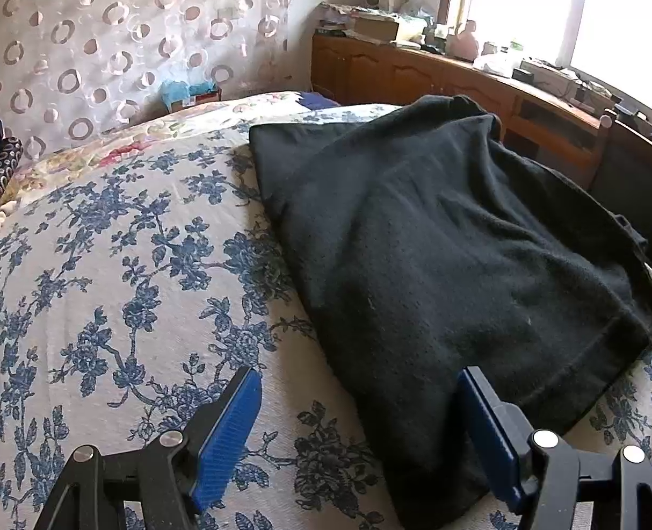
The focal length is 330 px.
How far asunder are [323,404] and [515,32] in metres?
1.914

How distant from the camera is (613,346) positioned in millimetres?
126

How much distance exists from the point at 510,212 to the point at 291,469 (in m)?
0.199

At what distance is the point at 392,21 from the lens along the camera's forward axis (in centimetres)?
131.2

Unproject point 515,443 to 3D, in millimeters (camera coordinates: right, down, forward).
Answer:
(46, 43, 64)

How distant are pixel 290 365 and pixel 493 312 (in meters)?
0.100

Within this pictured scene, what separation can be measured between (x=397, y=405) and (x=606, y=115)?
30.68 inches

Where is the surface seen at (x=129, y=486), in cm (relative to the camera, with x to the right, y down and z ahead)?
(-5.2, 5.3, 5.9)

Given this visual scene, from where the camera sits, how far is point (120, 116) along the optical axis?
1454 millimetres

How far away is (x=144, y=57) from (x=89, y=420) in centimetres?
192.3

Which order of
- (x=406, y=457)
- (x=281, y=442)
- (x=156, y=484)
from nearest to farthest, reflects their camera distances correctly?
(x=156, y=484), (x=406, y=457), (x=281, y=442)

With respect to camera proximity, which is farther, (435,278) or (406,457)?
(435,278)

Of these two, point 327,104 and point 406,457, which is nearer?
point 406,457

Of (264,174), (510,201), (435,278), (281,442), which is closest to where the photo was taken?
(281,442)

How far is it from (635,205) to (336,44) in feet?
5.657

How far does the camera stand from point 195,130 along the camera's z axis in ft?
3.273

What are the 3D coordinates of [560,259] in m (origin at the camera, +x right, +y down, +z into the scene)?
(0.136, -0.006, 0.160)

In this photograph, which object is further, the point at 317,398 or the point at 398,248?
the point at 398,248

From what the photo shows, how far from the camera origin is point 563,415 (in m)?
0.111

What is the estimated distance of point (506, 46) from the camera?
3.899ft

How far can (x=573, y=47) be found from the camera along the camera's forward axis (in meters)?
0.994

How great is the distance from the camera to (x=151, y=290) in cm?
18.0

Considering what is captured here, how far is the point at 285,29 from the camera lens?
164.0 cm
